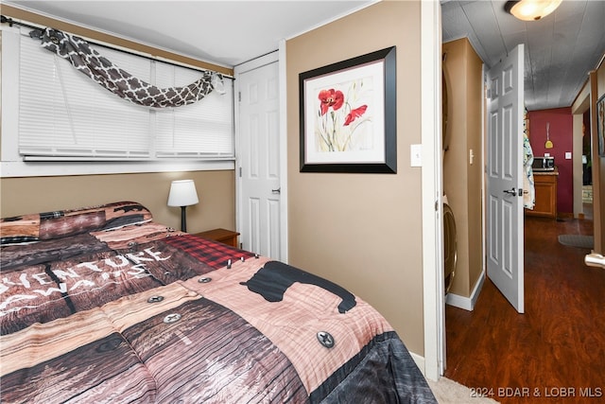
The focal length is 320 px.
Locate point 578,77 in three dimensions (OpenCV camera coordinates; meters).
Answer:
(3.59, -1.63, 4.11)

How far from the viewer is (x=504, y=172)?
2.74 metres

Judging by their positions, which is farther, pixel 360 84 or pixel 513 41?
pixel 513 41

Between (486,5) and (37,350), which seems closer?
(37,350)

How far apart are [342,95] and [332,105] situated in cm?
11

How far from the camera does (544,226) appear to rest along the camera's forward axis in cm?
550

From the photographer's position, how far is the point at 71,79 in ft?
7.38

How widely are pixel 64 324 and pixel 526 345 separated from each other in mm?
2536

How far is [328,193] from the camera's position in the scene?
2.35 meters

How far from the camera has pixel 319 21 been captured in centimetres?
229

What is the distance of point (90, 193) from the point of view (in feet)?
7.84

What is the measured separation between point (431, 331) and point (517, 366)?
1.84 ft

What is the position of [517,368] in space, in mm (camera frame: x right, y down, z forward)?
(1262, 976, 1852)

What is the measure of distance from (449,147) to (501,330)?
1448 mm

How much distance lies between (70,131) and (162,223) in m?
0.98

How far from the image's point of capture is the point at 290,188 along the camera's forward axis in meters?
2.61

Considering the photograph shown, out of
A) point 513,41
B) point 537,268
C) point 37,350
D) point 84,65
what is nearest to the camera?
point 37,350

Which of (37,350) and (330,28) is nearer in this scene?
(37,350)

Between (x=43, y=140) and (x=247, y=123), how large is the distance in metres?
1.63

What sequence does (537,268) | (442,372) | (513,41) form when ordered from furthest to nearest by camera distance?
(537,268) > (513,41) > (442,372)

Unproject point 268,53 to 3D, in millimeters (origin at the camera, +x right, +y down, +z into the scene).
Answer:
(-307, -1359, 2891)

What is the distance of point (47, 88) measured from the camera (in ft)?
7.06

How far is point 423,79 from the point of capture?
5.92 ft
